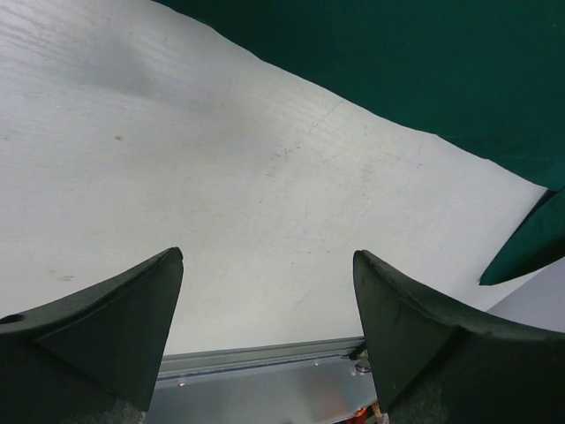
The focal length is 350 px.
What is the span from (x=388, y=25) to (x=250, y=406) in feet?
2.212

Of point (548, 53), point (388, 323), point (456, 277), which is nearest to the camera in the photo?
point (388, 323)

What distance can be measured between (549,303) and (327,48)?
81.1 cm

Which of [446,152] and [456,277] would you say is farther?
[456,277]

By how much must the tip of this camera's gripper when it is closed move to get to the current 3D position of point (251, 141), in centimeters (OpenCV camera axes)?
(-1.4, -6.6, 7.9)

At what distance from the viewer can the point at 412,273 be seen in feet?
1.548

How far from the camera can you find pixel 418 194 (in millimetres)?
340

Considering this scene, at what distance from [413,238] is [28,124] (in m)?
0.368

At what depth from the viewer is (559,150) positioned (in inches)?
11.61

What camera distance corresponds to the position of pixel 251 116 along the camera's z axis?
0.214 metres

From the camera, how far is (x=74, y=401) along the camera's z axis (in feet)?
0.238

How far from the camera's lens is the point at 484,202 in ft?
1.304

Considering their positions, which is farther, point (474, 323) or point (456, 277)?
point (456, 277)

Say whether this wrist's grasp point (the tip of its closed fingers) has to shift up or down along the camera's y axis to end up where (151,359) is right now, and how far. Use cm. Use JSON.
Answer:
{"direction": "down", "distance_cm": 3.0}

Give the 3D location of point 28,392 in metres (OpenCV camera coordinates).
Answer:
(-0.045, 0.031, 0.061)

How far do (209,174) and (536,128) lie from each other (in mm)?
248

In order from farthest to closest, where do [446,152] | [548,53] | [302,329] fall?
[302,329] → [446,152] → [548,53]

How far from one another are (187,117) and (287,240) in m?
0.155

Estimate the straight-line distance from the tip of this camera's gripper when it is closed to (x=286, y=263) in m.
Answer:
0.200

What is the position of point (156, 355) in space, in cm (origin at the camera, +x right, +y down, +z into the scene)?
(-4.3, 4.8, 11.9)

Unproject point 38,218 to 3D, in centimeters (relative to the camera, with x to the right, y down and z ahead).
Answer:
(-15.1, 0.2, 21.4)

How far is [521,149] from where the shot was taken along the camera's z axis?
28.2 centimetres

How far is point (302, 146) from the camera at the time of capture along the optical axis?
246mm

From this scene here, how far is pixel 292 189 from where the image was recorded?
0.274m

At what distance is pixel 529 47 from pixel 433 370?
0.747 feet

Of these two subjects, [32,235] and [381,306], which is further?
[32,235]

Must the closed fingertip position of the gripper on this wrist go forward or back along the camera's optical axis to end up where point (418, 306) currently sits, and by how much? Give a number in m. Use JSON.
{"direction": "back", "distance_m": 0.065}
